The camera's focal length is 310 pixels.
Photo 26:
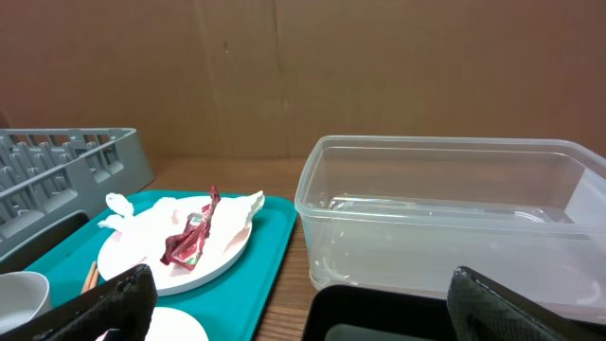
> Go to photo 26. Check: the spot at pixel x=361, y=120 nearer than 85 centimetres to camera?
yes
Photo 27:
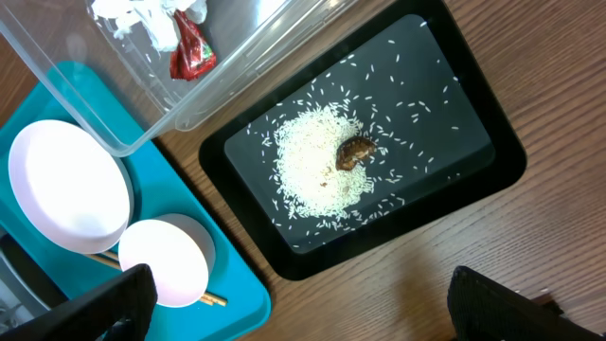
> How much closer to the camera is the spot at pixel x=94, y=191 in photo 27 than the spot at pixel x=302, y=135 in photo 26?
21.4 centimetres
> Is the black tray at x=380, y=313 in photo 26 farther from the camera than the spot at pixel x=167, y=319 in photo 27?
no
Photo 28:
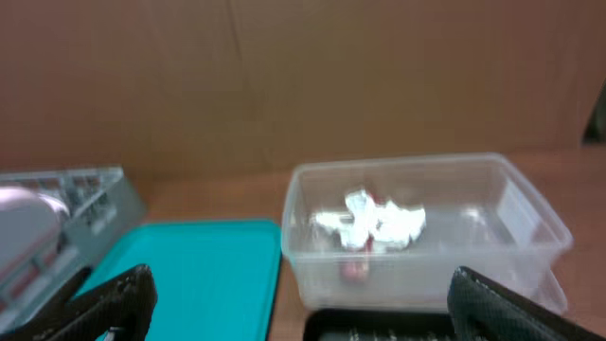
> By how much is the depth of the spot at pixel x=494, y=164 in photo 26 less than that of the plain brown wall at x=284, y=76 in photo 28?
19.5 centimetres
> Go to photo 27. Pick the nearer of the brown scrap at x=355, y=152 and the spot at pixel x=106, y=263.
the brown scrap at x=355, y=152
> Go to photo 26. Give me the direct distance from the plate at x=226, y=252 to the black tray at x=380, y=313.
19.4 centimetres
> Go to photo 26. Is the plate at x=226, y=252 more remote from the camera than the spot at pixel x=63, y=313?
yes
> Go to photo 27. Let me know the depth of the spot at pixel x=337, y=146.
32.1 centimetres
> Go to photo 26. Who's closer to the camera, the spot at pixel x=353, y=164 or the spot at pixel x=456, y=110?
the spot at pixel x=353, y=164
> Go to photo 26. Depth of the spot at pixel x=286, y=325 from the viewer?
29.1 centimetres
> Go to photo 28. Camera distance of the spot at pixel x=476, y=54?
54.8 centimetres
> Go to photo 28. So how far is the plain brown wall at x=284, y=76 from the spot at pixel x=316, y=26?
10.6 centimetres
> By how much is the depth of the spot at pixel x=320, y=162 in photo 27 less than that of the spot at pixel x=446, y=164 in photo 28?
13.3 centimetres
